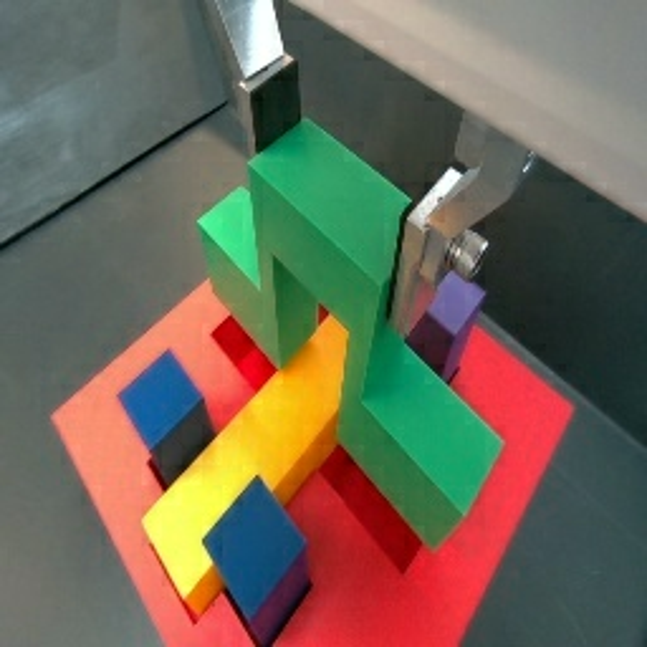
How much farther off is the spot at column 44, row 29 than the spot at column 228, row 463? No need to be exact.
20 centimetres
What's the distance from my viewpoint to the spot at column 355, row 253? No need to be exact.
13 centimetres
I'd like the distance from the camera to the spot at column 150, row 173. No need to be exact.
44 centimetres
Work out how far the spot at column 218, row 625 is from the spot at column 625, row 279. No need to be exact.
29 centimetres
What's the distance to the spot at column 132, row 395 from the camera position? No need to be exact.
19 centimetres
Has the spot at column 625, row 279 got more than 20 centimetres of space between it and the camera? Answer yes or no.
yes
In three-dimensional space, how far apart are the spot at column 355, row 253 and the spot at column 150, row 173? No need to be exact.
38 centimetres
